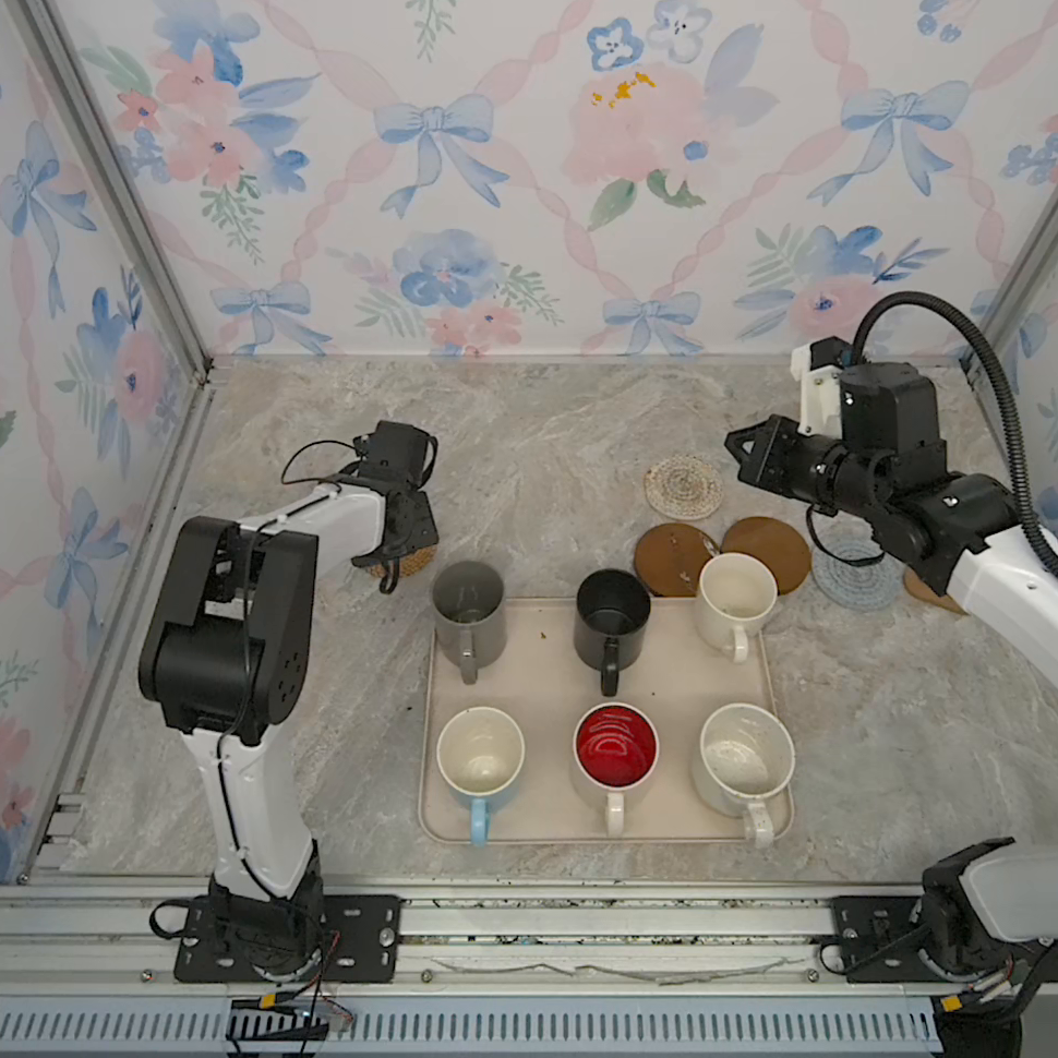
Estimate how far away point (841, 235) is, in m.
1.106
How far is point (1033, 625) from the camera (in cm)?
50.9
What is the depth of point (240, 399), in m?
1.188
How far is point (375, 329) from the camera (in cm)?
122.5
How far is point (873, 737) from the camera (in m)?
0.880
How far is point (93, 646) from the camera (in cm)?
98.6
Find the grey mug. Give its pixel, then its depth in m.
(468, 596), 0.883 m
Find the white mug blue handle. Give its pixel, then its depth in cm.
(480, 753), 84.4 cm
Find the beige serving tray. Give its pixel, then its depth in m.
(680, 678), 0.918 m
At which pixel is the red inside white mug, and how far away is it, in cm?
(616, 744), 85.4 cm
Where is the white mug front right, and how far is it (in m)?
(745, 753), 0.853 m
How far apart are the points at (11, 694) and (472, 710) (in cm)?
47.8
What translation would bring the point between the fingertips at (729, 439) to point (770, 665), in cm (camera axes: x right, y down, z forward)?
7.2, 25.5, 11.0
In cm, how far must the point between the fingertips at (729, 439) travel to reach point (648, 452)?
32.5
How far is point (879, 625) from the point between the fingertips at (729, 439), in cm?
34.0
